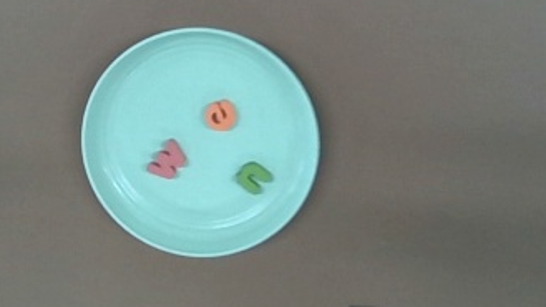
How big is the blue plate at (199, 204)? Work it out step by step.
True size ≈ 19.7 cm
Opposite edges: (82, 142), (317, 142)
Size in the image = 317 - 82 = 235 px
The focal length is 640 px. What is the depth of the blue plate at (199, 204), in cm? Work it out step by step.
Depth = focal length * true size / size in the image = 640 * 19.7 / 235 = 53.7 cm
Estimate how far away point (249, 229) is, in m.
0.552
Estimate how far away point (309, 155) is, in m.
0.528
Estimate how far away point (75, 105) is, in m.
0.565
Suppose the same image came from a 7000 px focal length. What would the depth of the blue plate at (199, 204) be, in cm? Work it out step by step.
Depth = focal length * true size / size in the image = 7000 * 19.7 / 235 = 586.8 cm
